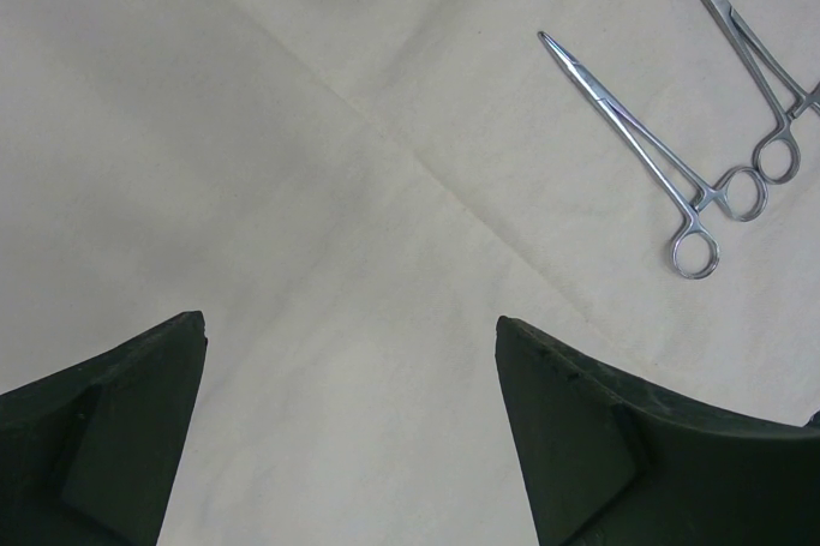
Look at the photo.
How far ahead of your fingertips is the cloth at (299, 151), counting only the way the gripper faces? Roughly 11 cm.
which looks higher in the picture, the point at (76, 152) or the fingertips In the picture, the point at (76, 152) appears higher than the fingertips.
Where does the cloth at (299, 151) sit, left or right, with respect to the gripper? Looks like left.
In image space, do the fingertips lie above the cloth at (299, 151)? No.
